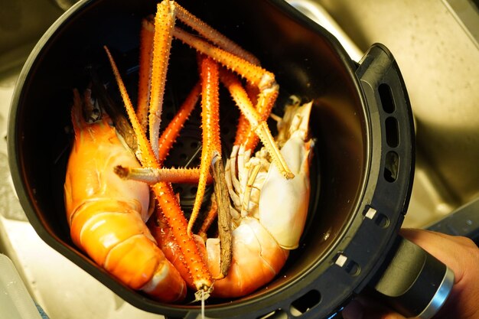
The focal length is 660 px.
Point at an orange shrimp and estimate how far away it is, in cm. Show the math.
Location: (113, 211)
Opposite edges: (75, 90), (156, 298)
Apparent span = √((156 - 75)² + (298 - 90)²) = 223 px
Physical span ≈ 14.5 cm
Distance = focal length · physical span / apparent span = 660 · 14.5 / 223 = 42.9 cm
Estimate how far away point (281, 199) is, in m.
0.463
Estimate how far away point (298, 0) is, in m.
0.585
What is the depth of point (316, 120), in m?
0.501
